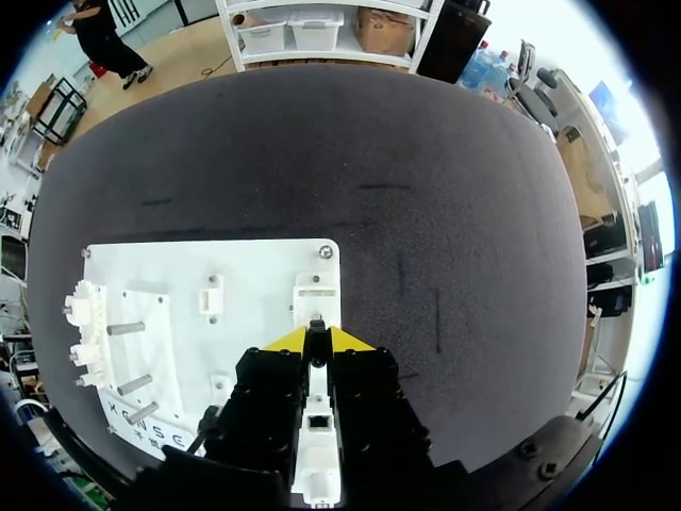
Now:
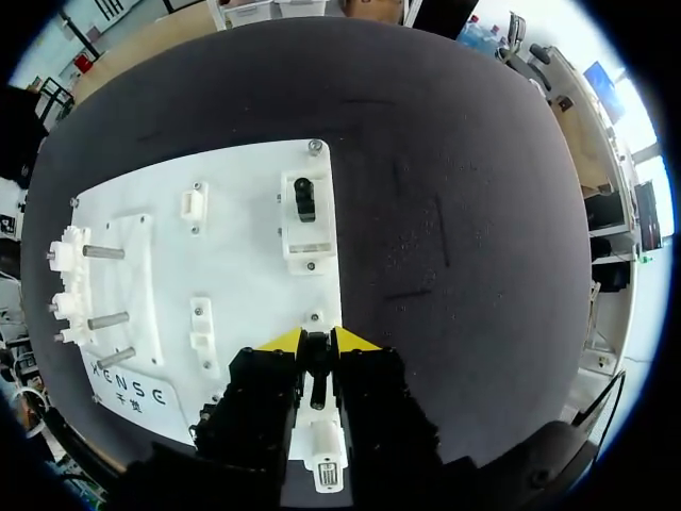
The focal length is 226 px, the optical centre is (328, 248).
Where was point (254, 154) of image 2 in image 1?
[267, 251]
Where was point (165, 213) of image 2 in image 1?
[182, 296]
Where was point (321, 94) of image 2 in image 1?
[333, 177]
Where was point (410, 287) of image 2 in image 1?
[403, 372]
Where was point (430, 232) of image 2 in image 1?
[426, 325]
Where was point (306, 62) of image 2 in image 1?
[319, 131]
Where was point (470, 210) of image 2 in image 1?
[468, 298]
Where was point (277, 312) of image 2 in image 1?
hidden
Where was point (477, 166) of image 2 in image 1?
[480, 251]
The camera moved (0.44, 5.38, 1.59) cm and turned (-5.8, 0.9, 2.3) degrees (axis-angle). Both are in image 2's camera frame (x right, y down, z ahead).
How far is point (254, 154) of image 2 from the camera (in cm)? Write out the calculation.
In image 1: (267, 251)
Lens distortion: too large to triangulate
Depth by eye ≈ 14.3 cm
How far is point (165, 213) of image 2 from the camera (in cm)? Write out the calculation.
In image 1: (182, 296)
Lens distortion: too large to triangulate
Depth by eye ≈ 13.5 cm
